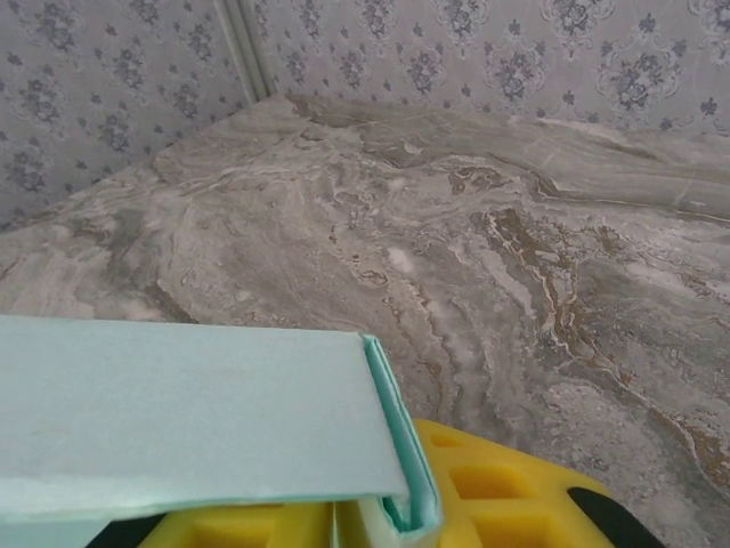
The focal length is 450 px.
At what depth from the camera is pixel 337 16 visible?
0.564m

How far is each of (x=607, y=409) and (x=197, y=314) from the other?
0.254 metres

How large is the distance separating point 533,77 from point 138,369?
48.5 cm

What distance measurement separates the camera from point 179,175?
515 millimetres

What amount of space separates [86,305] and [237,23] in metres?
0.510

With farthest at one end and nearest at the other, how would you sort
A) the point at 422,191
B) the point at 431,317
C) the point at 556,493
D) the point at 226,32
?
1. the point at 226,32
2. the point at 422,191
3. the point at 431,317
4. the point at 556,493

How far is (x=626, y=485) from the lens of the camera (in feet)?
0.577

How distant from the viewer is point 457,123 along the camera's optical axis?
478mm

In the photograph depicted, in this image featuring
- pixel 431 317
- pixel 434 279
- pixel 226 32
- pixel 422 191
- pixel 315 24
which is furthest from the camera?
pixel 226 32

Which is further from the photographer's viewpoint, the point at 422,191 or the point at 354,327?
the point at 422,191

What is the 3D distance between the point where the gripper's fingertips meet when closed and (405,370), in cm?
14.9

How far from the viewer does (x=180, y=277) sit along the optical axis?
0.350 m

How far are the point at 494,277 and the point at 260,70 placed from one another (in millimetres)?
587

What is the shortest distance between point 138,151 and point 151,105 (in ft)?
0.215

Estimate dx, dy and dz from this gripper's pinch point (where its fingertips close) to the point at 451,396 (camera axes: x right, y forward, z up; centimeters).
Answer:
(4.1, 12.9, -2.6)

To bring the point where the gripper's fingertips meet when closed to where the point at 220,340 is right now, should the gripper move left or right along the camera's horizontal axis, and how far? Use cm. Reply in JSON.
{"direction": "left", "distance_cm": 2.5}

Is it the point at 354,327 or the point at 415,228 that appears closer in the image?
the point at 354,327

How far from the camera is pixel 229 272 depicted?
343 mm

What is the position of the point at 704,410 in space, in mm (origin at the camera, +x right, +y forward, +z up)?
(148, 193, -60)

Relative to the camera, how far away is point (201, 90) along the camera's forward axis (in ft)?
2.172

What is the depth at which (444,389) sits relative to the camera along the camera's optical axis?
0.742 ft

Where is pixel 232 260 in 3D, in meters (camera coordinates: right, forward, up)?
(-0.107, 0.355, 0.011)

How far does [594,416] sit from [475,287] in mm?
103

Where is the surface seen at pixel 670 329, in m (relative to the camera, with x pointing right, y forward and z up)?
(0.157, 0.228, -0.028)

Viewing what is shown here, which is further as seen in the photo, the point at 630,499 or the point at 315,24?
the point at 315,24

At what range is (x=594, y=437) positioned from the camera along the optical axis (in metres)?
0.193

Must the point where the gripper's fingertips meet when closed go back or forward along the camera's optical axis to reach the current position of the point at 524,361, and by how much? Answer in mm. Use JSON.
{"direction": "forward", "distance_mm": 137}
